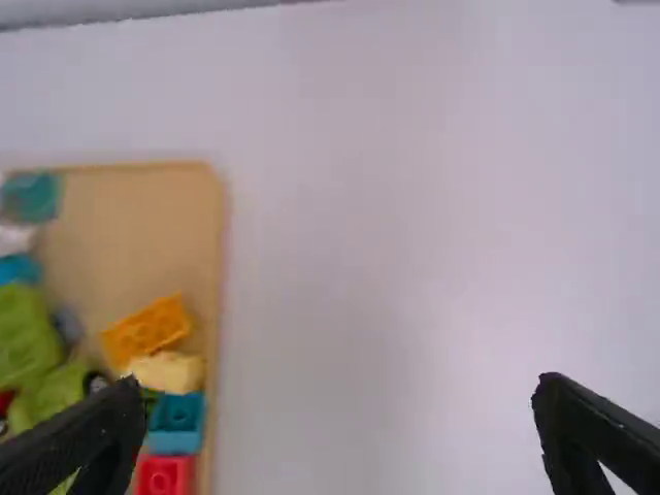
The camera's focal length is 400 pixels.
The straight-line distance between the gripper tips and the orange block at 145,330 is 0.248 metres.
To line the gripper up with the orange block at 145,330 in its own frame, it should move 0.143 metres left and 0.110 metres down.
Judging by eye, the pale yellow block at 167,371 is 0.279 metres from the camera.
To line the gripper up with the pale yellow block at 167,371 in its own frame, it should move 0.120 metres left and 0.125 metres down.
